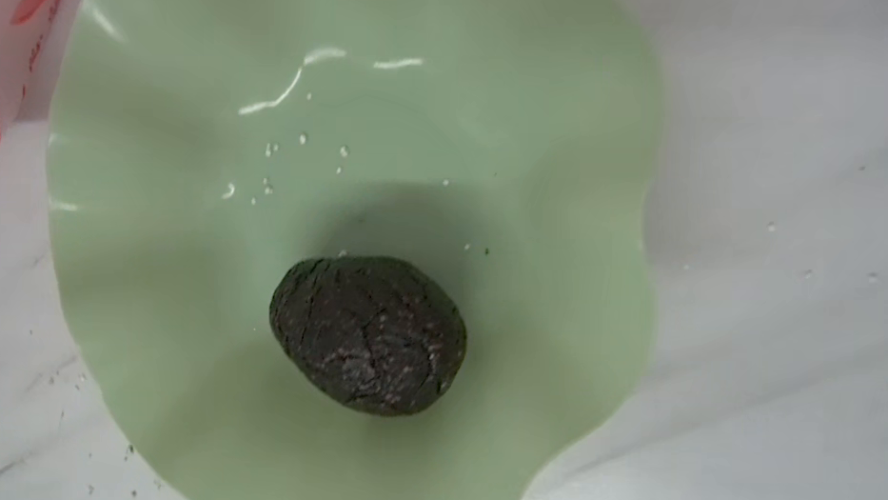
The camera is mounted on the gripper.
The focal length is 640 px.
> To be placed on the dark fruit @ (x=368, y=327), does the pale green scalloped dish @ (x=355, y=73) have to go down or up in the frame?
down
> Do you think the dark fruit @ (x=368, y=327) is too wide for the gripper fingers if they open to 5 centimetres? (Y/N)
Y
